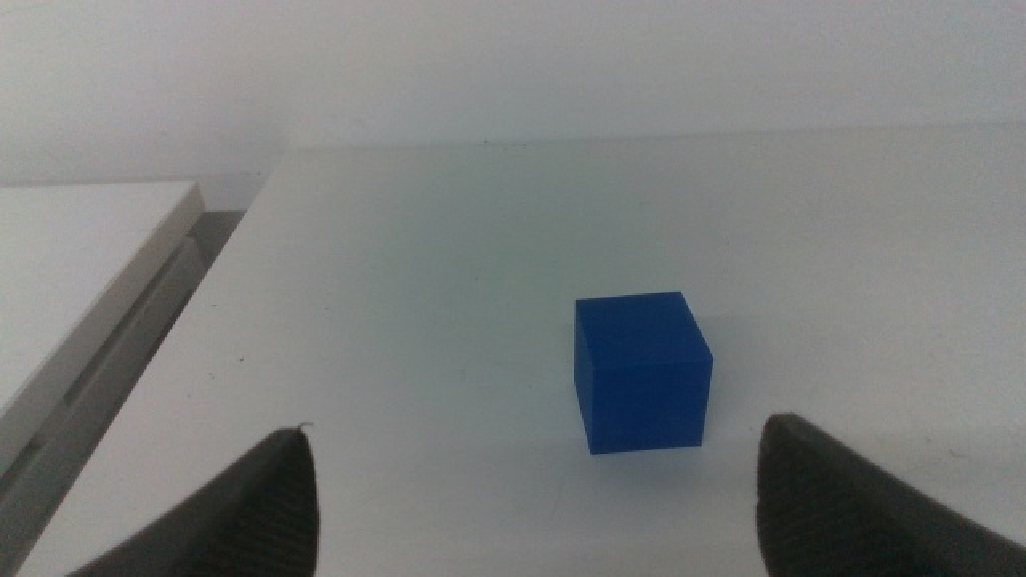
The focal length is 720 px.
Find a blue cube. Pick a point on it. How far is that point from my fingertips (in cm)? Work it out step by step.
Where the fingertips would meet: at (536, 477), depth ≈ 11.9 cm
Blue cube: at (643, 358), depth ≈ 29.2 cm
Ahead = object depth − fingertip depth = 29.2 − 11.9 = 17.3 cm
Right of the fingertips ≈ 4.9 cm
Down from the fingertips ≈ -0.3 cm
Total distance = √(ahead² + right² + down²) = √(17.3² + 4.9² + (-0.3)²) = 18.0 cm
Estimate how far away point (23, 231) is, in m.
0.512
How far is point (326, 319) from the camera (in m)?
0.416
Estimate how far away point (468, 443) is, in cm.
33.1
